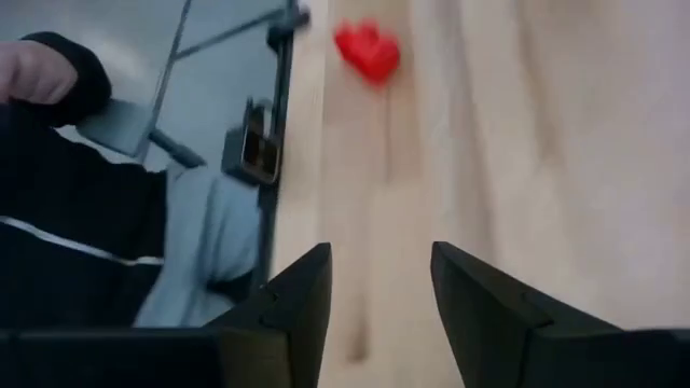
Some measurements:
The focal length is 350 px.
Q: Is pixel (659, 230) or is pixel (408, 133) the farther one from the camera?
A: pixel (408, 133)
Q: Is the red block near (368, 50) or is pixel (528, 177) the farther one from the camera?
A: red block near (368, 50)
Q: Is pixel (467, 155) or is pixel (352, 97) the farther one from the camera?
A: pixel (352, 97)
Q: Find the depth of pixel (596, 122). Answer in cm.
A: 23.2
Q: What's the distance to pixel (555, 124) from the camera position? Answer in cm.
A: 24.4
